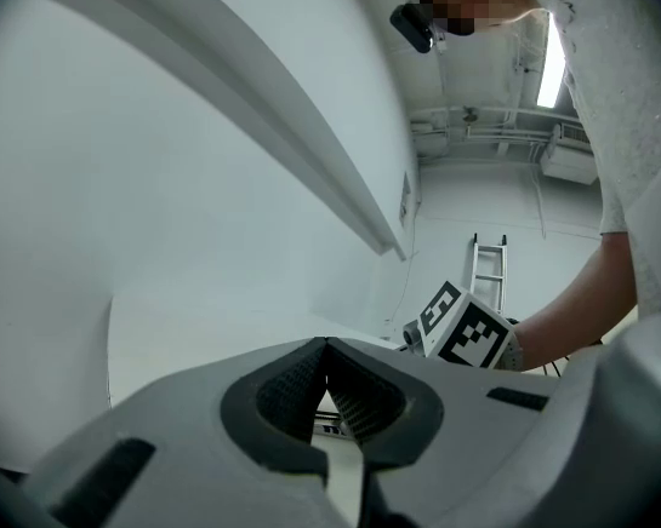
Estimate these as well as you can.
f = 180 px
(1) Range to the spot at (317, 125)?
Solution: Along the camera's viewing axis, the spot at (317, 125) is 566 millimeters out.
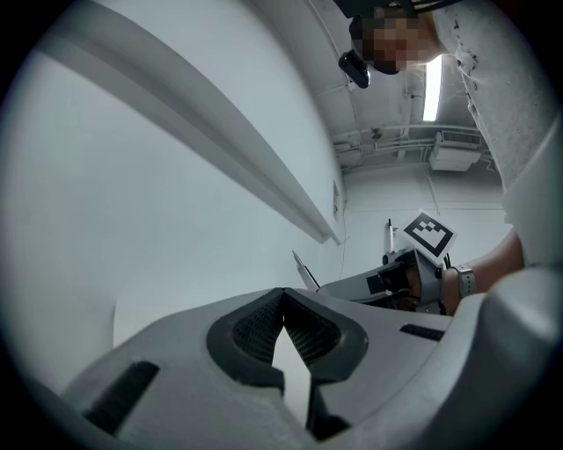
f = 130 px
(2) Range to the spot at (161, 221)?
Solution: Along the camera's viewing axis, the spot at (161, 221) is 332 millimeters out.
